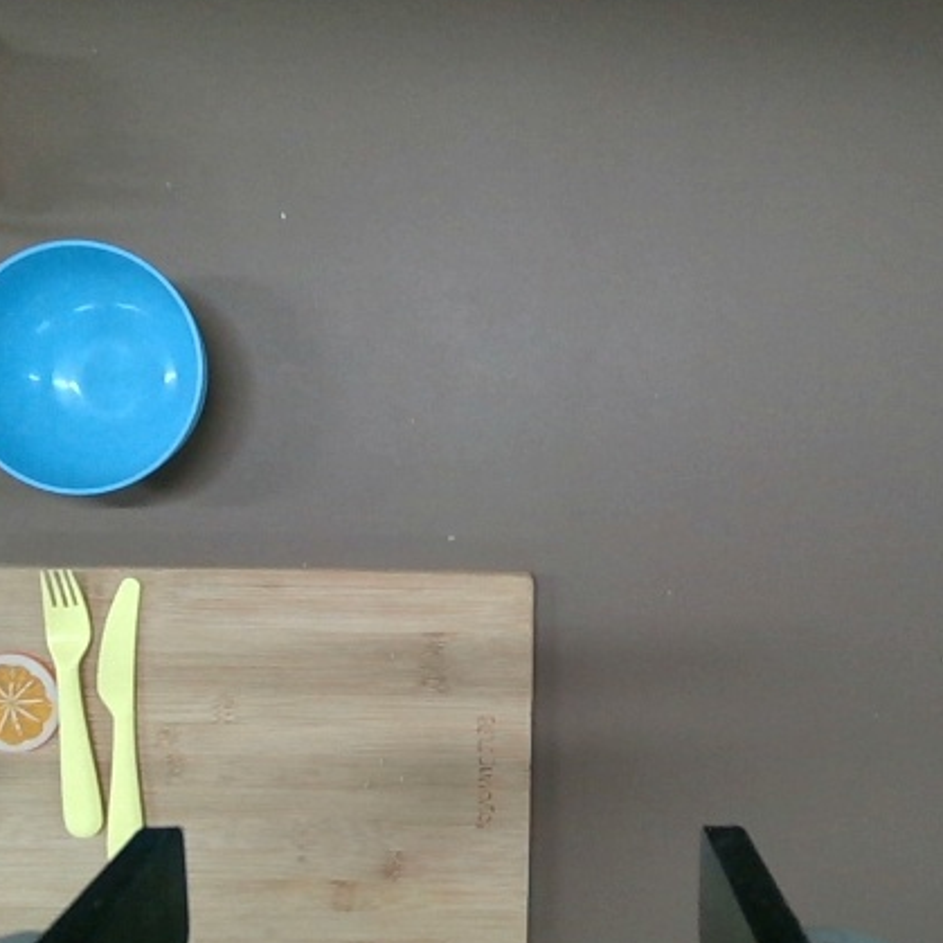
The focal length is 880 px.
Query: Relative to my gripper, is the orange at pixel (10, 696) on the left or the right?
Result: Left
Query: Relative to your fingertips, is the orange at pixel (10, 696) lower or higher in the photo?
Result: Higher
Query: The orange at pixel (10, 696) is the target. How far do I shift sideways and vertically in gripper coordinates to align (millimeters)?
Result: Left by 274 mm, down by 71 mm
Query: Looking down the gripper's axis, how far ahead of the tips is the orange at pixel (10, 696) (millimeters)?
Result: 331 mm
